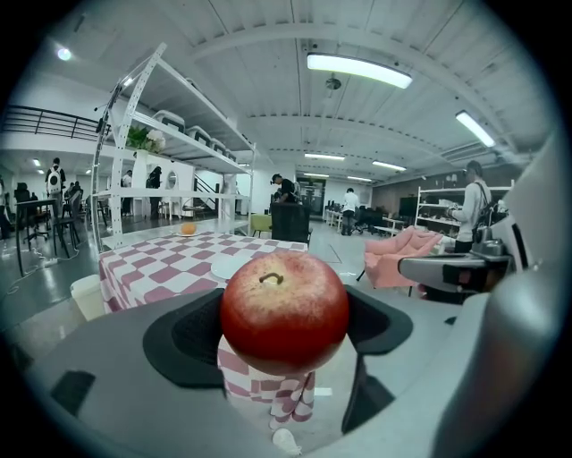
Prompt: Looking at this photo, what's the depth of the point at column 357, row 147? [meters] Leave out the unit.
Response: 3.54

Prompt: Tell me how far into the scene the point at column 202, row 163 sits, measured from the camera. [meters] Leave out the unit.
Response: 1.46

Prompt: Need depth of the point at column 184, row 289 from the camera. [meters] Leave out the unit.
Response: 0.27

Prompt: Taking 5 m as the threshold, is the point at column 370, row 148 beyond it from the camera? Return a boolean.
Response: False

